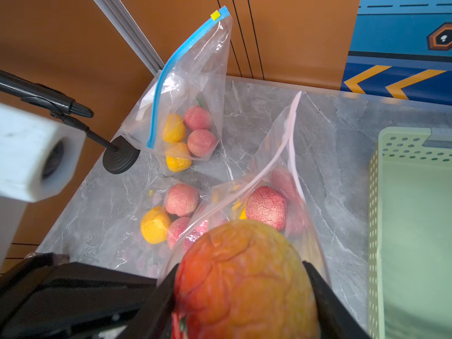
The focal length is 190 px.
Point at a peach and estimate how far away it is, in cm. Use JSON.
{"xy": [243, 273], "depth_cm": 6.4}
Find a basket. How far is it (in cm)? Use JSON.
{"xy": [449, 235], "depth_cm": 28.6}
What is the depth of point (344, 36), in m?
0.364
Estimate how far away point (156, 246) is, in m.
0.409
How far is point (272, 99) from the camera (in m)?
0.484
